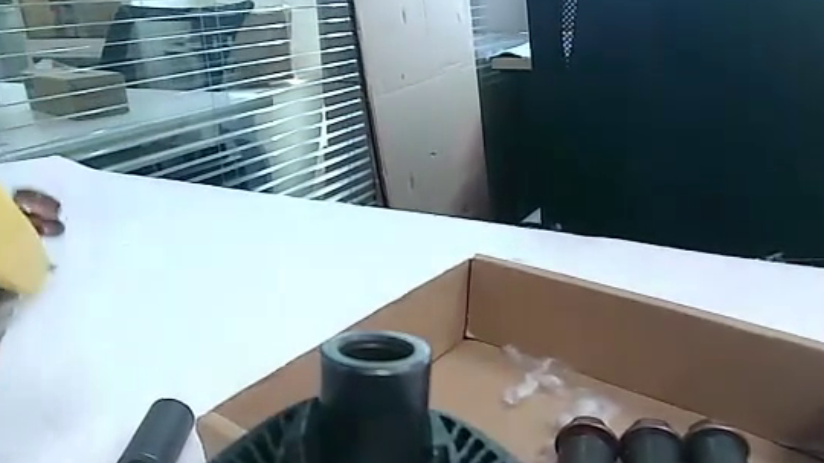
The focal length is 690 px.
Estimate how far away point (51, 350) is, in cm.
34.2
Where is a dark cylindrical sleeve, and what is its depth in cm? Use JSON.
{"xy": [376, 385], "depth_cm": 10.8}
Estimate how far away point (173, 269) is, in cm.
44.2
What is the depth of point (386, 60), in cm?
138.1
